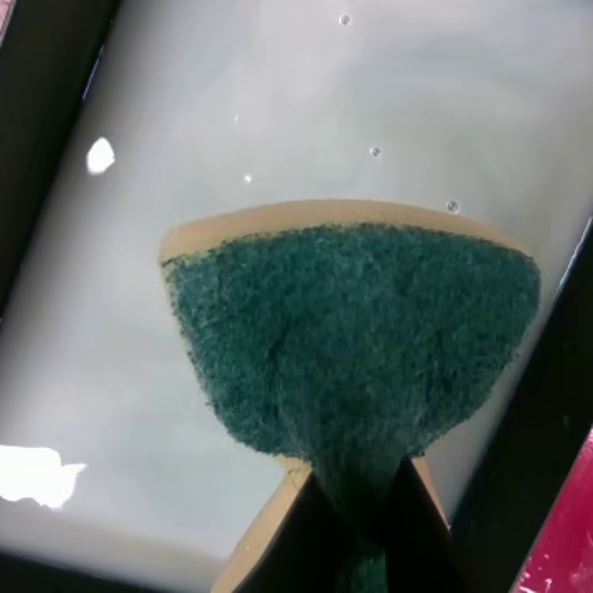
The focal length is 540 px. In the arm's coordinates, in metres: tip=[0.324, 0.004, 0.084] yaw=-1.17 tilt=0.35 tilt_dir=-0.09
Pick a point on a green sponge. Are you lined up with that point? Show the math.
Green sponge: pixel (351, 331)
Spot straight below the gripper: (317, 354)
Offset right in the image ≈ -0.002 m
Offset up in the image ≈ 0.028 m
Image right, in the arm's axes = (cos(yaw), sin(yaw)) = (cos(-1.17), sin(-1.17)) = (0.390, -0.921)
Image up, in the arm's axes = (-sin(yaw), cos(yaw)) = (0.921, 0.390)
Move = offset right · image right + offset up · image up = -0.002 · (0.390, -0.921) + 0.028 · (0.921, 0.390) = (0.025, 0.013) m
Goal = tip + move = (0.324, 0.004) + (0.025, 0.013) = (0.349, 0.017) m
Distance to move = √(0.025² + 0.013²) = 0.028 m
Lined up (within 0.02 m)? 0.028 ≥ 0.02, so no
